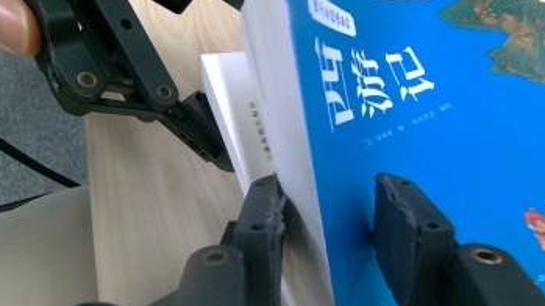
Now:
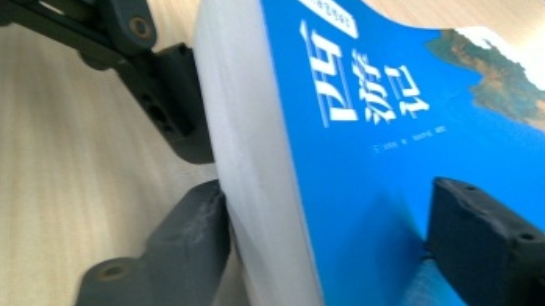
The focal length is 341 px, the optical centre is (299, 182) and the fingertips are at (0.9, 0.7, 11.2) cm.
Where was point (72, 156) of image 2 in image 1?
[151, 183]
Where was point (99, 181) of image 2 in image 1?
[170, 200]
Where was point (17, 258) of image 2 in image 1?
[128, 260]
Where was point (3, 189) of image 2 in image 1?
[113, 213]
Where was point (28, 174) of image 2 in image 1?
[126, 200]
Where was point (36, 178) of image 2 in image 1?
[131, 203]
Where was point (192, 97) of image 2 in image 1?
[212, 129]
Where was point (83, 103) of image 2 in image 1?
[153, 140]
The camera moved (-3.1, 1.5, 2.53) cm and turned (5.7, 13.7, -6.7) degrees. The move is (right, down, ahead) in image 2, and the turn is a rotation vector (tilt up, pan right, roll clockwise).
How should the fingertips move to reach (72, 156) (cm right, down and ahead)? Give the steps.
Same point in image 1: (151, 183)
Lens distortion: small
Corrected for the turn = (151, 183) rotated by (-5.7, -13.7, 6.7) degrees = (39, 195)
Disparity in y = 195 - 156 = 39 px
Pixels from centre = 195 - 182 = 13 px
Depth = (focal length * move down - pixels from centre * move ahead) / disparity = (341 * 1.5 - 13 * 2.53) / 39 = (511.5 - 32.89) / 39 = 478.61 / 39 = 12.3 cm
Right of the camera = (x - centre x) * depth / focal length = (72 - 299) * 12.3 / 341 = -8.2 cm
Down from the camera = (y - centre y) * depth / focal length = (156 - 182) * 12.3 / 341 = -0.9 cm
Offset = (right, down, depth) - fingertips = (-8.2, -0.9, 12.3) - (0.9, 0.7, 11.2) = (-9.1, -1.6, 1.1) cm
Would the fingertips close on that exact spot? no
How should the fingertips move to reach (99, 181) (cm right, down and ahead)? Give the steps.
Same point in image 1: (170, 200)
Lens distortion: small
Corrected for the turn = (170, 200) rotated by (-5.7, -13.7, 6.7) degrees = (60, 216)
Disparity in x = 60 - 99 = -39 px
Pixels from centre = 60 - 299 = -239 px
Depth = (focal length * move right - pixels from centre * move ahead) / disparity = (341 * (-3.1) - (-239) * 2.53) / (-39) = (-1057.1 - (-604.67)) / (-39) = -452.43 / (-39) = 11.6 cm
Right of the camera = (x - centre x) * depth / focal length = (99 - 299) * 11.6 / 341 = -6.8 cm
Down from the camera = (y - centre y) * depth / focal length = (181 - 182) * 11.6 / 341 = 0.0 cm
Offset = (right, down, depth) - fingertips = (-6.8, 0.0, 11.6) - (0.9, 0.7, 11.2) = (-7.7, -0.7, 0.4) cm
Would the fingertips close on that exact spot? no
